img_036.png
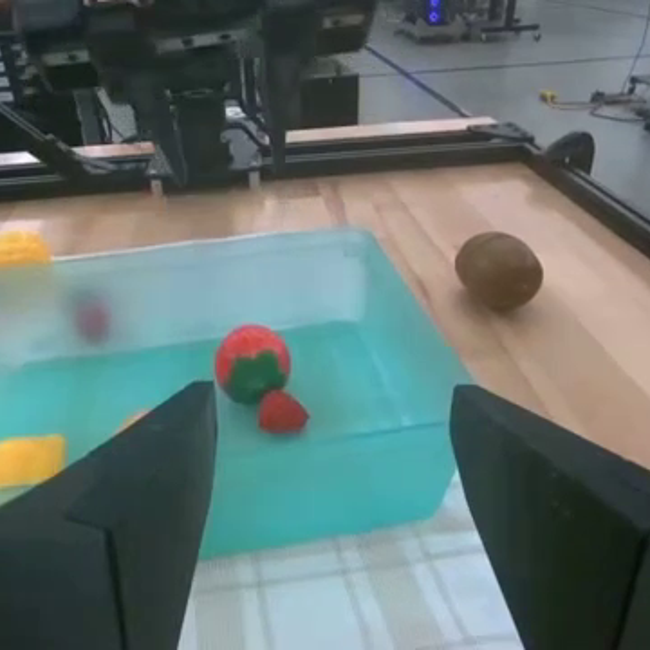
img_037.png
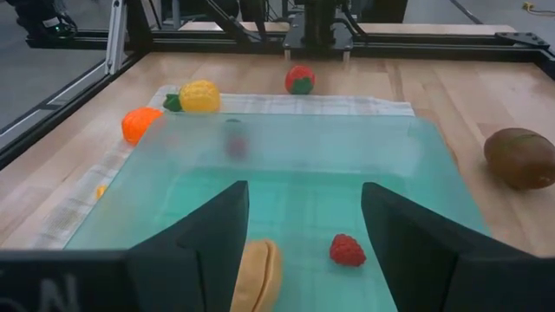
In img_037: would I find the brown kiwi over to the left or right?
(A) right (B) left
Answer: A
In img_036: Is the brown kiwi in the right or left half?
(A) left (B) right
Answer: B
